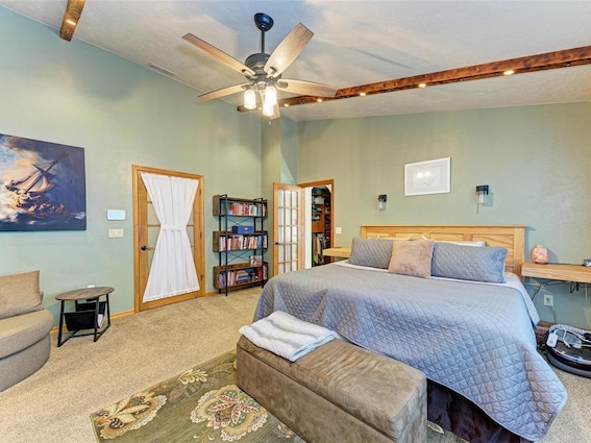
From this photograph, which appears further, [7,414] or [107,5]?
[107,5]

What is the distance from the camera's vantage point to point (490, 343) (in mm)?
1509

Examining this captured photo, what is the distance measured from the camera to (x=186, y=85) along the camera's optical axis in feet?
13.9

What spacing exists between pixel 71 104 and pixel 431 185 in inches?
187

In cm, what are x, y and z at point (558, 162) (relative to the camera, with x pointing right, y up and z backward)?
(290, 66, -297)

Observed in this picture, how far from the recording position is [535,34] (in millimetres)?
2103

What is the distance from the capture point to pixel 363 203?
176 inches

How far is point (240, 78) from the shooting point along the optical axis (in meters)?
3.78

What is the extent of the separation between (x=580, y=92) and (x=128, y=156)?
530 cm

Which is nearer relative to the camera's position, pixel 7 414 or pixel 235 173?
pixel 7 414

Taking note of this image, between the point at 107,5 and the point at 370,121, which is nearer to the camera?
the point at 107,5

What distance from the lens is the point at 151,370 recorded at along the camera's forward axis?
2280mm

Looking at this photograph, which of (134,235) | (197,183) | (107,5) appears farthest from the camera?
(197,183)

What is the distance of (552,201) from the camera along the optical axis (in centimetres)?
300

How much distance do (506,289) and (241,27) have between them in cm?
340

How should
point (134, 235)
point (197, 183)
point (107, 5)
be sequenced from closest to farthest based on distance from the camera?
1. point (107, 5)
2. point (134, 235)
3. point (197, 183)

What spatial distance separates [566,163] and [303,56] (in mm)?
3087

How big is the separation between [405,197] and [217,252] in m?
3.33

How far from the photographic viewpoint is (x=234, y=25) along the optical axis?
2.57 meters

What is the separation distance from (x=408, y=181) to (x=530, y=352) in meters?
2.91

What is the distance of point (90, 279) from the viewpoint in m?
3.32

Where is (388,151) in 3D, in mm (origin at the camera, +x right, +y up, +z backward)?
(1453, 1102, -4179)

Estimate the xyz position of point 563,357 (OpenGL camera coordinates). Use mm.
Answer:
(2324, -1176, -2332)
